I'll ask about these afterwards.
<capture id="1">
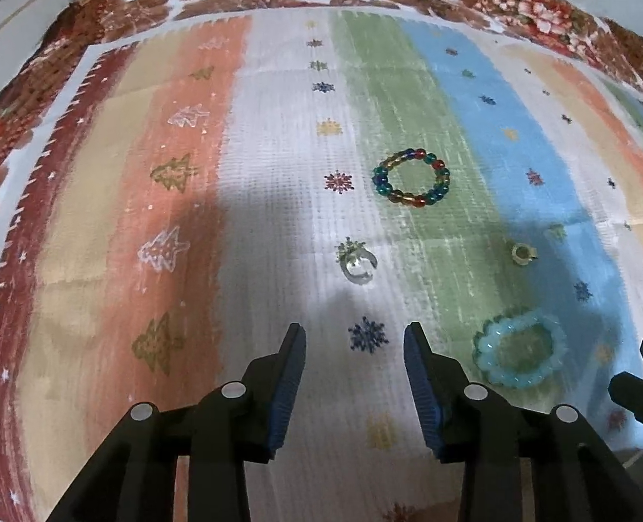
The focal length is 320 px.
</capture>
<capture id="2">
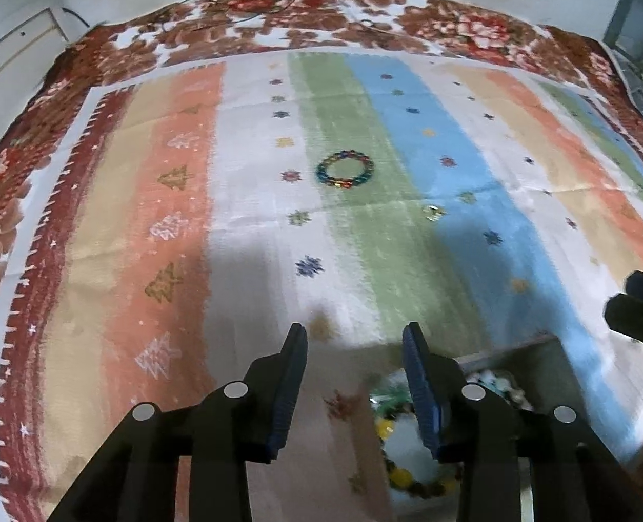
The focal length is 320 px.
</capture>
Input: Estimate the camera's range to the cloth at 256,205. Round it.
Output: 31 cm.
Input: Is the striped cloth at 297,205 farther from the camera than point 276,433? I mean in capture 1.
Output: Yes.
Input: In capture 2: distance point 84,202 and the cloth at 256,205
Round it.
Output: 24 cm.
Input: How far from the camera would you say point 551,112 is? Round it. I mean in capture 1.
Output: 30 cm.
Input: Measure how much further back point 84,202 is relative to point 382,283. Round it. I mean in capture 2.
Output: 5 cm.
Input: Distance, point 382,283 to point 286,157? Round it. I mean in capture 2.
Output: 19 cm.
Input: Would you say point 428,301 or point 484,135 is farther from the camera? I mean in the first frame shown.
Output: Point 484,135.
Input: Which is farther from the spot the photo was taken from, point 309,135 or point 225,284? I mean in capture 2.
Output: Point 309,135.
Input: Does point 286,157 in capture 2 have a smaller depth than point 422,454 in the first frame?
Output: No.
